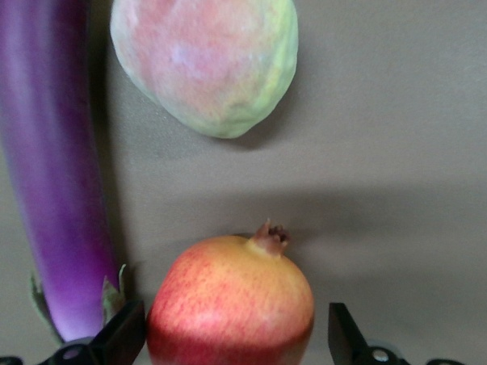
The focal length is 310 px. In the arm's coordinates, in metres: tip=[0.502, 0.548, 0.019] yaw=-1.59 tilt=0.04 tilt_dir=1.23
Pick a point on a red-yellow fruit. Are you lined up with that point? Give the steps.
Red-yellow fruit: at (230, 311)
Going straight down, the gripper lands at: (239, 308)
Gap right in the image ≈ 0.001 m
Gap up in the image ≈ 0.018 m
Image right, in the arm's axes = (cos(yaw), sin(yaw)) = (cos(-1.59), sin(-1.59)) = (-0.019, -1.000)
Image up, in the arm's axes = (-sin(yaw), cos(yaw)) = (1.000, -0.019)
Move = gap right × image right + gap up × image up = 0.001 × (-0.019, -1.000) + 0.018 × (1.000, -0.019) = (0.018, -0.001) m
New position = tip + move = (0.502, 0.548) + (0.018, -0.001) = (0.520, 0.547) m
Length of the move = √(0.018² + (-0.001)²) = 0.018 m
Lined up (within 0.02 m)? 0.018 < 0.02, so yes
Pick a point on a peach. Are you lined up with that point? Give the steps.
Peach: at (206, 60)
Going straight down, the gripper lands at: (239, 308)
Gap right in the image ≈ -0.006 m
Gap up in the image ≈ 0.113 m
Image right, in the arm's axes = (cos(yaw), sin(yaw)) = (cos(-1.59), sin(-1.59)) = (-0.019, -1.000)
Image up, in the arm's axes = (-sin(yaw), cos(yaw)) = (1.000, -0.019)
Move = gap right × image right + gap up × image up = -0.006 × (-0.019, -1.000) + 0.113 × (1.000, -0.019) = (0.113, 0.004) m
New position = tip + move = (0.502, 0.548) + (0.113, 0.004) = (0.615, 0.552) m
Length of the move = √(0.113² + 0.004²) = 0.113 m
Lined up (within 0.02 m)? 0.113 ≥ 0.02, so no
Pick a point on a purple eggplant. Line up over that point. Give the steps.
Purple eggplant: at (53, 178)
Going straight down, the gripper lands at: (239, 308)
Gap right in the image ≈ -0.083 m
Gap up in the image ≈ 0.070 m
Image right, in the arm's axes = (cos(yaw), sin(yaw)) = (cos(-1.59), sin(-1.59)) = (-0.019, -1.000)
Image up, in the arm's axes = (-sin(yaw), cos(yaw)) = (1.000, -0.019)
Move = gap right × image right + gap up × image up = -0.083 × (-0.019, -1.000) + 0.070 × (1.000, -0.019) = (0.072, 0.082) m
New position = tip + move = (0.502, 0.548) + (0.072, 0.082) = (0.574, 0.630) m
Length of the move = √(0.072² + 0.082²) = 0.109 m
Lined up to begin with (within 0.02 m)? 0.109 ≥ 0.02, so no
